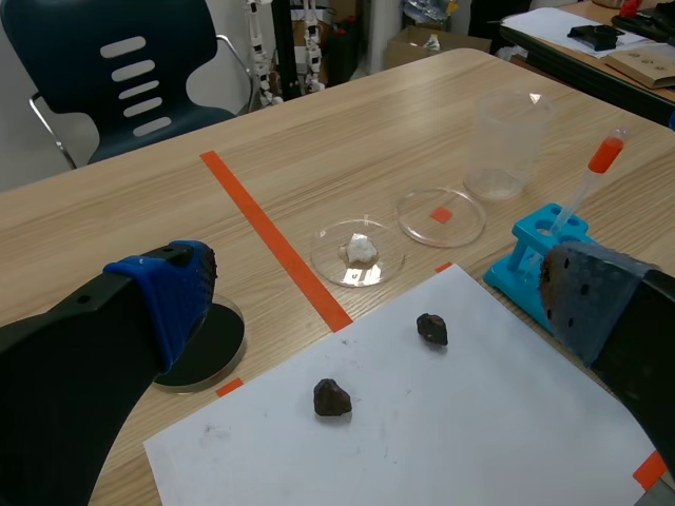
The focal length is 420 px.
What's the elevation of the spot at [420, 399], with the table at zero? 0.0 inches
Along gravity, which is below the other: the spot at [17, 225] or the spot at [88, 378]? The spot at [17, 225]
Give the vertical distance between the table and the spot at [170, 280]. 8.8 inches
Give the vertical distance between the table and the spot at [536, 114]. 3.1 inches
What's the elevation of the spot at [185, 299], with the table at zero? 8.5 inches
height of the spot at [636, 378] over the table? 8.6 inches
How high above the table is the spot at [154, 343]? 8.5 inches
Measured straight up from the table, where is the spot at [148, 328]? 8.6 inches
